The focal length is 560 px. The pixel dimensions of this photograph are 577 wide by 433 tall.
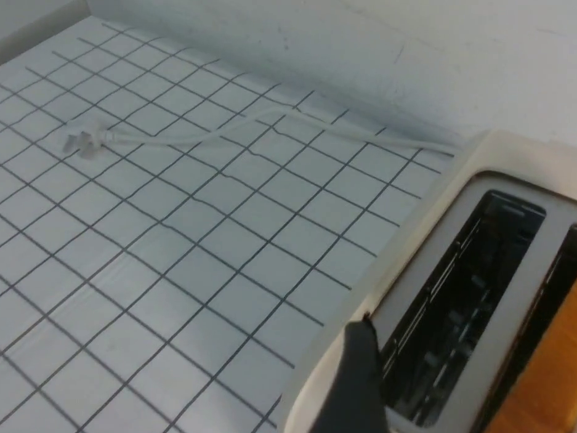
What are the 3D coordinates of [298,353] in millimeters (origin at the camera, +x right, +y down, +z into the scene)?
(8, 102, 413)

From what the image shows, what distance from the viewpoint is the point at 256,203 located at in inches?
20.62

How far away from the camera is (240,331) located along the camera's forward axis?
0.430 meters

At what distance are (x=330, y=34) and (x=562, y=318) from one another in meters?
0.444

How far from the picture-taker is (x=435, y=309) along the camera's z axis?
0.261 m

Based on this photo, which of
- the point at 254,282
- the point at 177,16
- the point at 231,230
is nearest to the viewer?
the point at 254,282

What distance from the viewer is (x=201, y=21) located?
67.5 centimetres

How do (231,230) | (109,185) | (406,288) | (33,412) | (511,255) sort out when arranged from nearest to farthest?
(406,288), (511,255), (33,412), (231,230), (109,185)

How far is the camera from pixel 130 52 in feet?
2.384

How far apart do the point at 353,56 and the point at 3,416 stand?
0.436 metres

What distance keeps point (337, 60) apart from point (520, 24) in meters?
0.192

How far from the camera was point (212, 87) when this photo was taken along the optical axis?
0.659 m

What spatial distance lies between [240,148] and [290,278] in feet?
0.583

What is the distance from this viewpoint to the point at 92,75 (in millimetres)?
695

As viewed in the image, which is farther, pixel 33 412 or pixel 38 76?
pixel 38 76

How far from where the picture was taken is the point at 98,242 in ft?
1.648

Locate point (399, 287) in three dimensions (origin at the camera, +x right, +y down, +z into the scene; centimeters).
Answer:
(5.0, 3.2, 24.9)

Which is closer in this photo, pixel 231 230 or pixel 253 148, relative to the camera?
pixel 231 230

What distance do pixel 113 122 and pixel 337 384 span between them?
586 mm

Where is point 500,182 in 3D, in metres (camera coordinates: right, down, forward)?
(0.112, -0.018, 0.294)

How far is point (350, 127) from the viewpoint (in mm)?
591

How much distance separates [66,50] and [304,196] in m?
0.423

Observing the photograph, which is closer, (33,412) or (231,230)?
(33,412)
